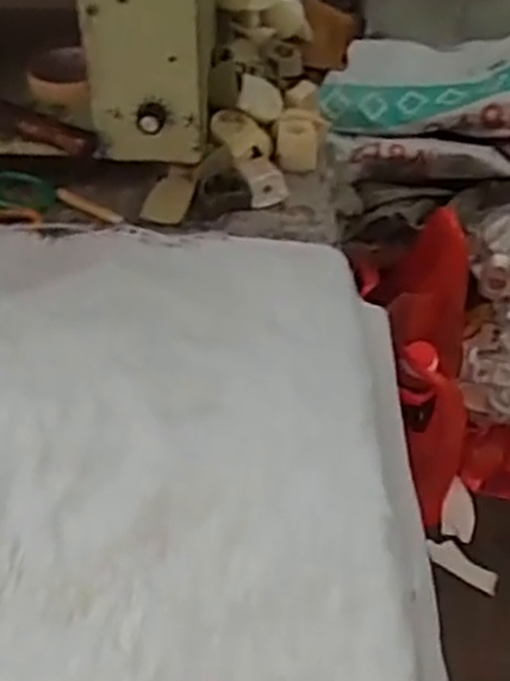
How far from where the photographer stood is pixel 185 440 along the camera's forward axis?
1.972 ft

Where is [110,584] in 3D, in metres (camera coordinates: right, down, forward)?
(-0.089, 0.149, 0.525)

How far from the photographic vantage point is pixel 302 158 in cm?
81.7

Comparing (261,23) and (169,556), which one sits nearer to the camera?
(169,556)

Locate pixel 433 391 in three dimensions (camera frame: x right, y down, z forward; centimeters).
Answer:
(24.6, 6.9, 118.0)

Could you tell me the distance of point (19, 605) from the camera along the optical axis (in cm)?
51.7

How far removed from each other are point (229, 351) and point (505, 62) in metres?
0.894

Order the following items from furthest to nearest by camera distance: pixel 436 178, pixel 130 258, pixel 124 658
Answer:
pixel 436 178 → pixel 130 258 → pixel 124 658

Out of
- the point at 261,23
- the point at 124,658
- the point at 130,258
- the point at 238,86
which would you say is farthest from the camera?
the point at 261,23

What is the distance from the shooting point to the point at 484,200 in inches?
53.50

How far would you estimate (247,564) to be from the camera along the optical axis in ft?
1.768

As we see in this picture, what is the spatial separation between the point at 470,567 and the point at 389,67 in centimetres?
81.9

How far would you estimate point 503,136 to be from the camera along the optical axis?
1.286 m

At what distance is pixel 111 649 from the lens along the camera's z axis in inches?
19.50

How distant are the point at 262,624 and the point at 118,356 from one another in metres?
0.237

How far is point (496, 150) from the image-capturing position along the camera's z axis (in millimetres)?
1294

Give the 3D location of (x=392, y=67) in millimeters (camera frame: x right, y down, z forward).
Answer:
(236, -466, 1404)

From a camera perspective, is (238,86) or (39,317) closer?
(39,317)

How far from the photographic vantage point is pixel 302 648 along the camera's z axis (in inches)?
19.82

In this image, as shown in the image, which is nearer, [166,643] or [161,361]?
[166,643]

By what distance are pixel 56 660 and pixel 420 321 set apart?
864 mm

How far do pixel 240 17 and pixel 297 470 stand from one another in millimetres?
524

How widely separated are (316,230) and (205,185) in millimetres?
112
